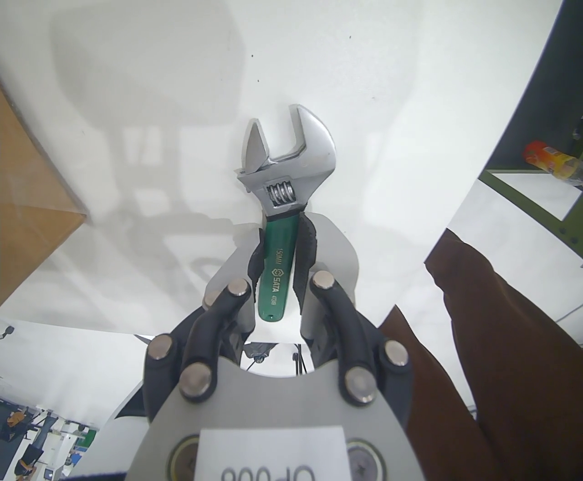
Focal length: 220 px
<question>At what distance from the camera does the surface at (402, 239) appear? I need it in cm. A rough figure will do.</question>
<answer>Somewhere near 13 cm.</answer>
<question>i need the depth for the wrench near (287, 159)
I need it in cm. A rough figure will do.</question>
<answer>That's 9 cm.</answer>
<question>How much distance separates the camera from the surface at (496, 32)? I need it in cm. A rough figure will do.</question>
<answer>Around 7 cm.</answer>
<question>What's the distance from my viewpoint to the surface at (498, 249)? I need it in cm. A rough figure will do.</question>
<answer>The camera is 99 cm from the surface at (498, 249).</answer>
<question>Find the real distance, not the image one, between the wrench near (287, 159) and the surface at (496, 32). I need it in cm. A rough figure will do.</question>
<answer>Roughly 9 cm in a straight line.</answer>
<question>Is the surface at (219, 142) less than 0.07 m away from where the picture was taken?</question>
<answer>No.</answer>
